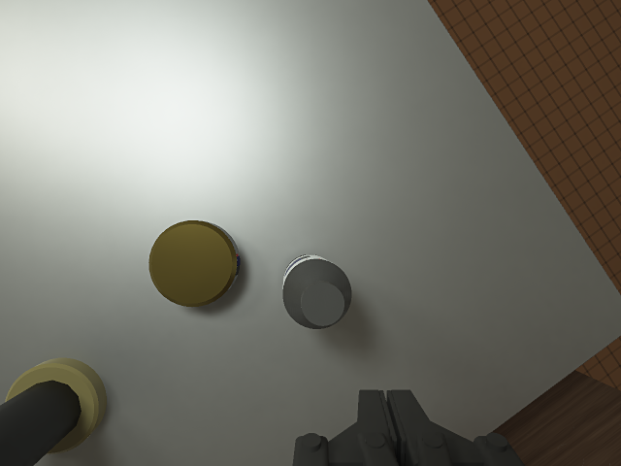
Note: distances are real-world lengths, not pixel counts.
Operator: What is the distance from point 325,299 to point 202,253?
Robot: ~160 millimetres
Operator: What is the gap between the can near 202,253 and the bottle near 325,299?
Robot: ~47 millimetres
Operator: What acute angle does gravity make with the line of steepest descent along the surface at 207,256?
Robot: ~90°
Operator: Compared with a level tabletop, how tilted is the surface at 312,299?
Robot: ~0°
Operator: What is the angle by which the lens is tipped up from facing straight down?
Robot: ~4°
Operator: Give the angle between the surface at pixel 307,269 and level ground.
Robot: ~63°
